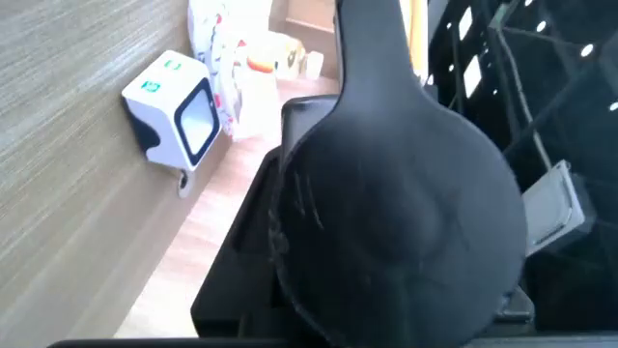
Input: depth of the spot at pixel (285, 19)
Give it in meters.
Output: 0.866
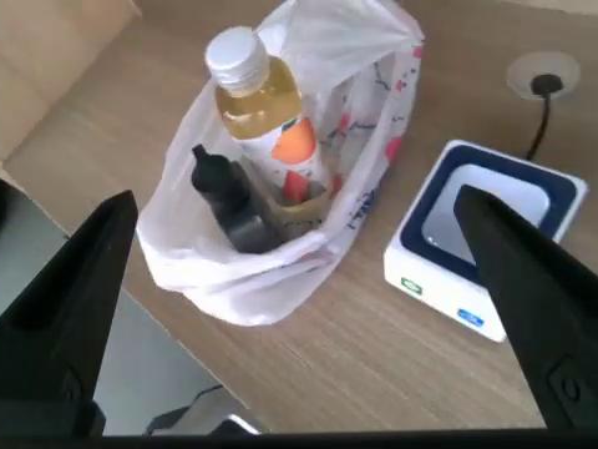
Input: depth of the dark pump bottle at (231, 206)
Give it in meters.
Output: 0.322
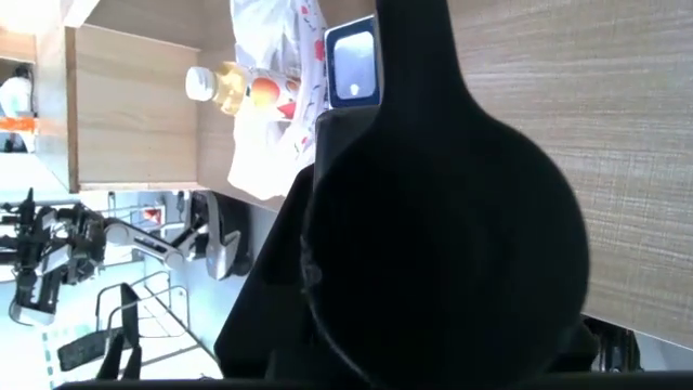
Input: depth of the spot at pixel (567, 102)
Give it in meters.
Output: 0.307
